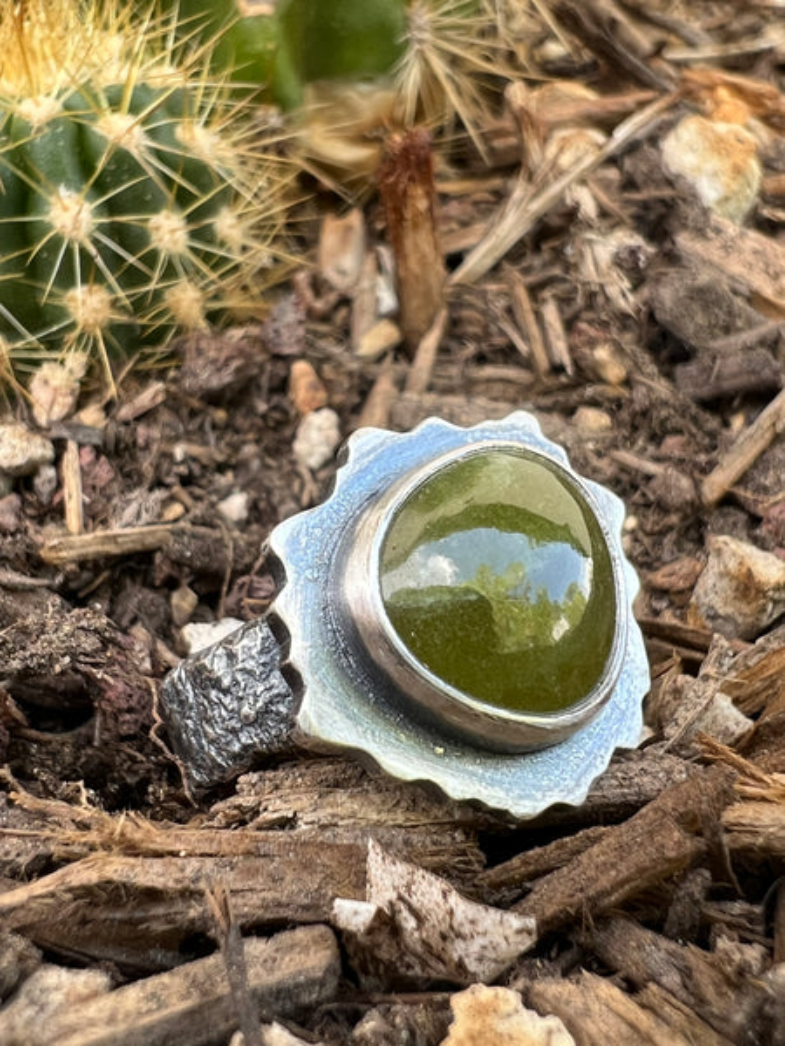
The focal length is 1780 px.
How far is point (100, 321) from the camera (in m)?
0.118
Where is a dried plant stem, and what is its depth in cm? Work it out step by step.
Pixel: (414, 232)
Opposite edges: (407, 131), (412, 354)
Size in pixels = sqrt((412 - 407)**2 + (354 - 131)**2) = 223 px
Physical size ~ 1.6 cm
Depth = focal length * physical size / size in pixels = 1780 * 1.6 / 223 = 12.8 cm
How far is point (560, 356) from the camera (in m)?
0.125
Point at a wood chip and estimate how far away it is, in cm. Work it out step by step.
Pixel: (634, 853)
Opposite edges: (538, 919), (731, 781)
Size in pixels = sqrt((731 - 538)**2 + (919 - 781)**2) = 237 px
Physical size ~ 1.2 cm
Depth = focal length * physical size / size in pixels = 1780 * 1.2 / 237 = 9.0 cm
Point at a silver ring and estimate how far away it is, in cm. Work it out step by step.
Pixel: (396, 680)
Opposite edges: (334, 492), (574, 802)
Size in pixels = sqrt((574 - 334)**2 + (802 - 492)**2) = 392 px
Physical size ~ 2.2 cm
Depth = focal length * physical size / size in pixels = 1780 * 2.2 / 392 = 10.0 cm
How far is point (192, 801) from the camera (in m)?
0.102
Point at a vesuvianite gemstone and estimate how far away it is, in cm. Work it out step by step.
Pixel: (503, 581)
Opposite edges: (447, 466), (562, 706)
Size in pixels = sqrt((562 - 447)**2 + (706 - 466)**2) = 266 px
Physical size ~ 1.4 cm
Depth = focal length * physical size / size in pixels = 1780 * 1.4 / 266 = 9.4 cm
